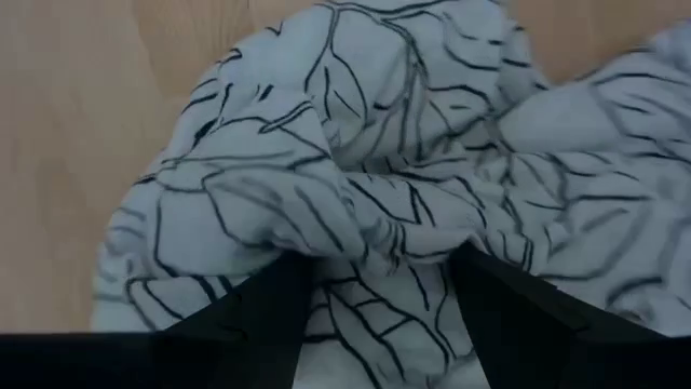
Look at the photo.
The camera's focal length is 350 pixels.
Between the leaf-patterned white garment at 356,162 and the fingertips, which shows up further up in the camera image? the leaf-patterned white garment at 356,162
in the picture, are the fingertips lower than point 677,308 no
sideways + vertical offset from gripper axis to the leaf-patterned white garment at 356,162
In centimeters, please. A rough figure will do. 1 left / 3 up
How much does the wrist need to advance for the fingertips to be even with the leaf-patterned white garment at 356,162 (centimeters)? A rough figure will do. 1
